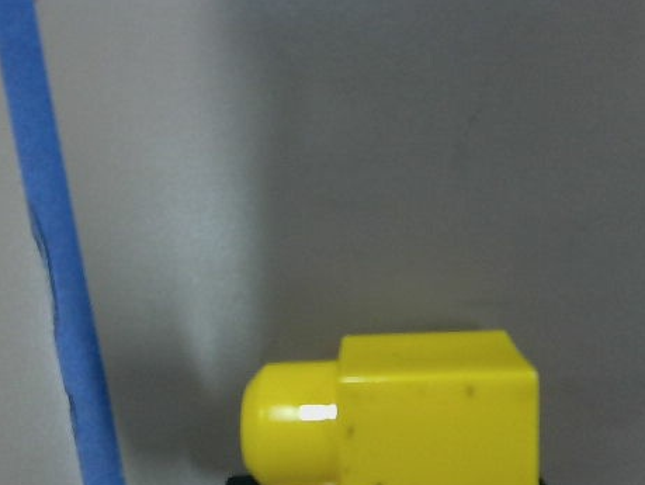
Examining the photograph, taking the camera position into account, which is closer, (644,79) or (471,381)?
(471,381)

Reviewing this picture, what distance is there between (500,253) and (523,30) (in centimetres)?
5.0

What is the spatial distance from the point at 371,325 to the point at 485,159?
47 mm

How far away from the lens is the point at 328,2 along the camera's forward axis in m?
0.15

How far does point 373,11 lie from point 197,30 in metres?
0.04

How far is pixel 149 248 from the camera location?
154 millimetres

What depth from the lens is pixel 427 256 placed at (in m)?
0.15

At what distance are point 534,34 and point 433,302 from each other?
0.211 feet

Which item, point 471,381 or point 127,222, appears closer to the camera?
point 471,381

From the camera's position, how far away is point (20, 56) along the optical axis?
0.15 m

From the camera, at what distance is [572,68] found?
146mm

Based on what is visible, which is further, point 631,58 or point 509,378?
point 631,58

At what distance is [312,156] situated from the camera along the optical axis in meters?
0.15

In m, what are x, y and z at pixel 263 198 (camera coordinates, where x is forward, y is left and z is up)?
(0.152, 0.014, 0.010)

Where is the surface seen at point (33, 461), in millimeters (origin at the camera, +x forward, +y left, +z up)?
(161, 71, -54)

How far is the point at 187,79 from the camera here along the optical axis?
0.15 m

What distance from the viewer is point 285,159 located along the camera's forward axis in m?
0.15

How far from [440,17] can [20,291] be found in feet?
0.38

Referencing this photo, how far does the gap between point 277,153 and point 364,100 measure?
0.02 metres

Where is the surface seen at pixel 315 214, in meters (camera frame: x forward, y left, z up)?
(0.152, 0.002, 0.006)

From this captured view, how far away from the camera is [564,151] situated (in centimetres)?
14.8
